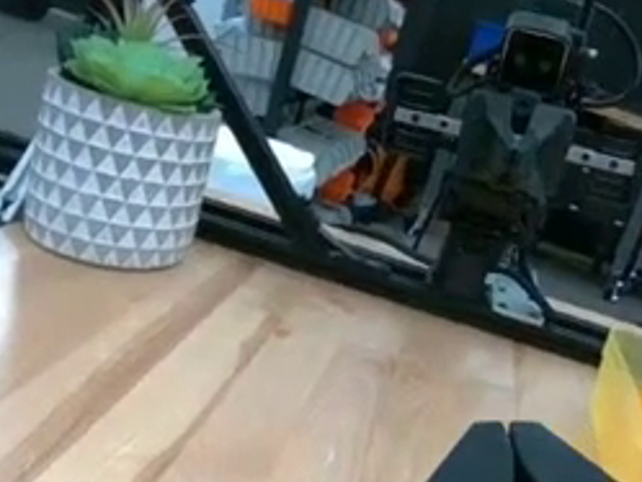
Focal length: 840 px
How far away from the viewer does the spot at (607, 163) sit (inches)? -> 23.2 inches
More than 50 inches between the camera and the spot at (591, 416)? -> nope
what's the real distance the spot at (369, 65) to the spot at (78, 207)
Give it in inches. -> 88.3 inches
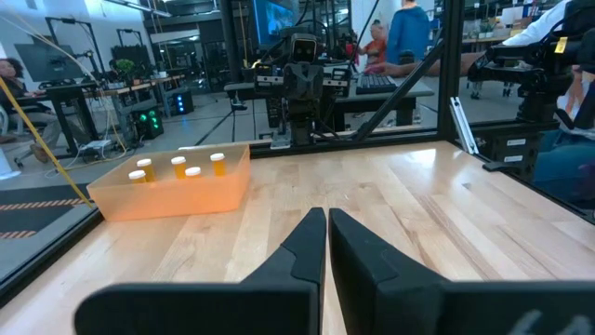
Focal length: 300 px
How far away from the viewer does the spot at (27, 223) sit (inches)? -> 93.5 inches
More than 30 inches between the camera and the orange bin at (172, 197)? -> nope
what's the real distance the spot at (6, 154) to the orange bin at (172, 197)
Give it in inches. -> 194.6 inches
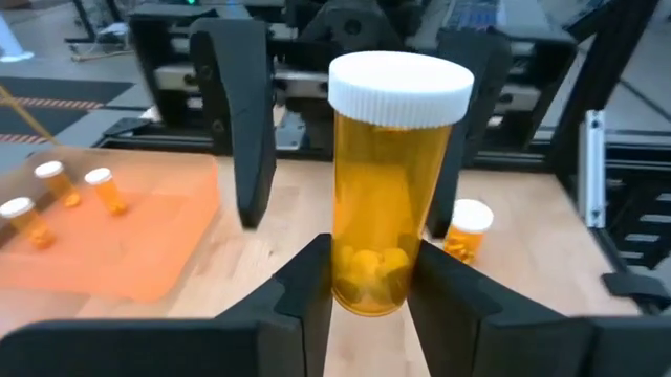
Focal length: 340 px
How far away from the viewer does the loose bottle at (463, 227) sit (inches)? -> 13.4 inches
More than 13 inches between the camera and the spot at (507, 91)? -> nope
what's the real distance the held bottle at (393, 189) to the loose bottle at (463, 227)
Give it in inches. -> 11.9 inches
